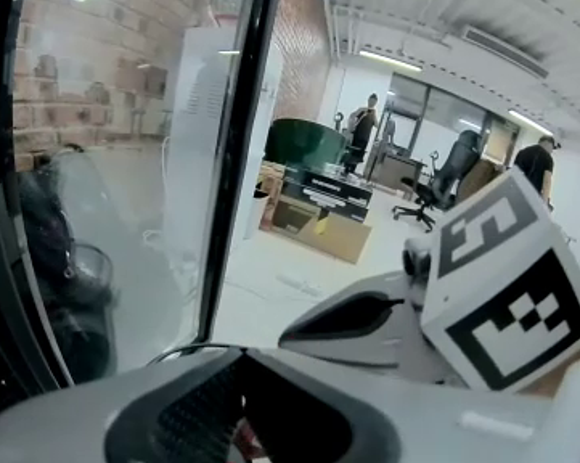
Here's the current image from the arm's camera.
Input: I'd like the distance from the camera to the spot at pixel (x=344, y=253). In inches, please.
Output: 52.0 in
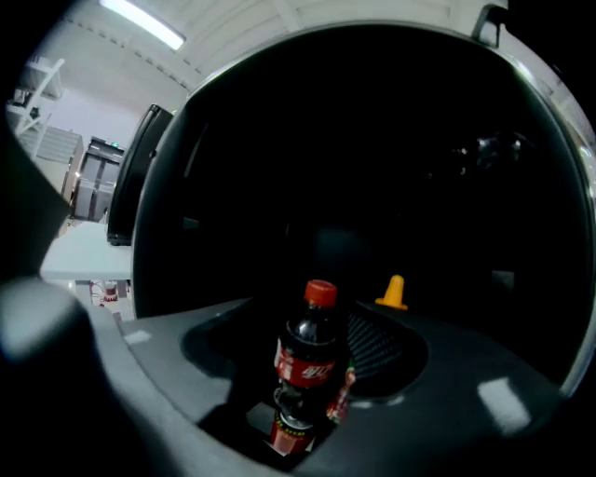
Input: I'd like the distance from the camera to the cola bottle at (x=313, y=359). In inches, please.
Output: 3.6 in
